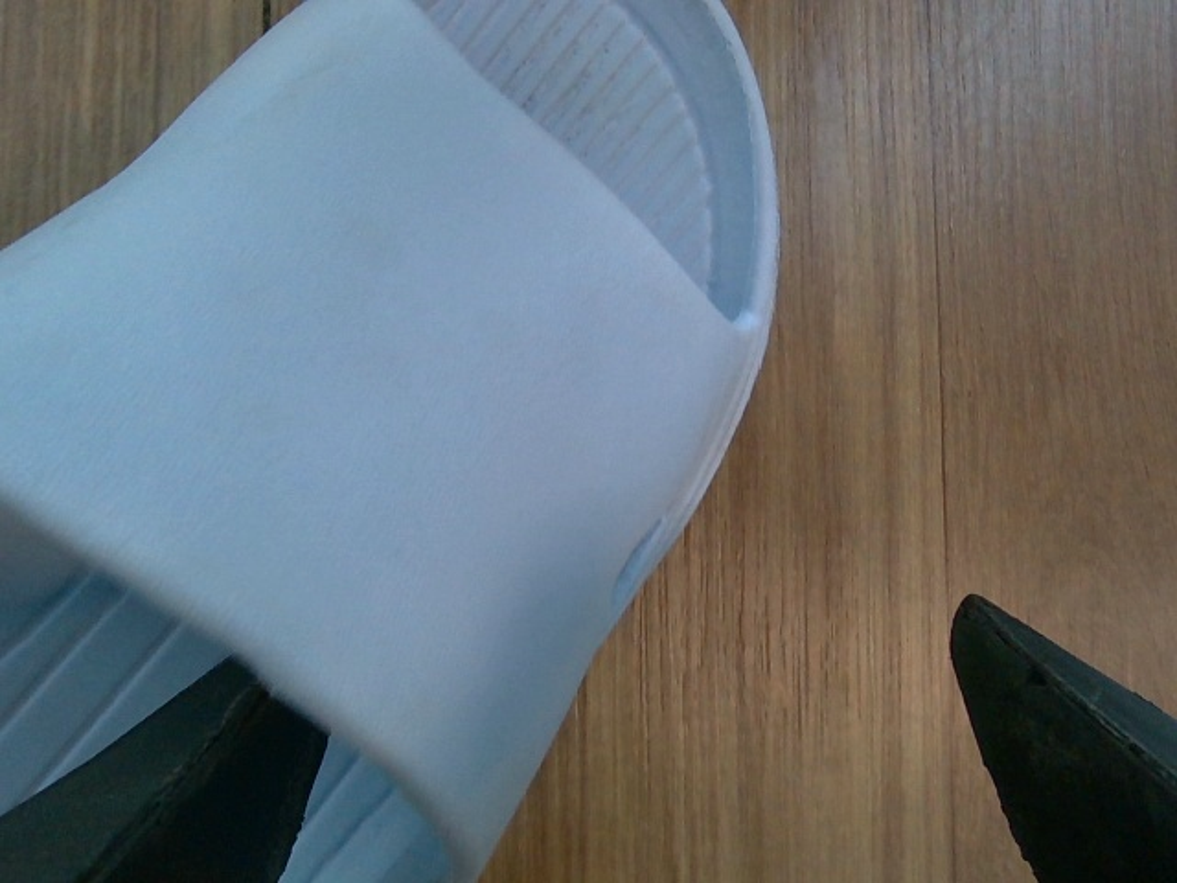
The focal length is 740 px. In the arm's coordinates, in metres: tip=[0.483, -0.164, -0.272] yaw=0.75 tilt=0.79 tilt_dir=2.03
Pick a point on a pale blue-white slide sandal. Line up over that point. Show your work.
Pale blue-white slide sandal: pixel (377, 376)
Spot straight below the gripper: (643, 614)
Offset right in the picture: about -0.038 m
Offset up in the picture: about 0.025 m
Picture right, in the arm's axes = (cos(yaw), sin(yaw)) = (cos(0.75), sin(0.75)) = (0.732, 0.682)
Picture up, in the arm's axes = (-sin(yaw), cos(yaw)) = (-0.682, 0.732)
Move = offset right * picture right + offset up * picture up = -0.038 * (0.732, 0.682) + 0.025 * (-0.682, 0.732) = (-0.045, -0.008) m
Target = tip + move = (0.483, -0.164) + (-0.045, -0.008) = (0.438, -0.172) m
Distance to move = sqrt((-0.045)^2 + (-0.008)^2) = 0.046 m
Lined up already (within 0.02 m)? 0.046 >= 0.02, so no
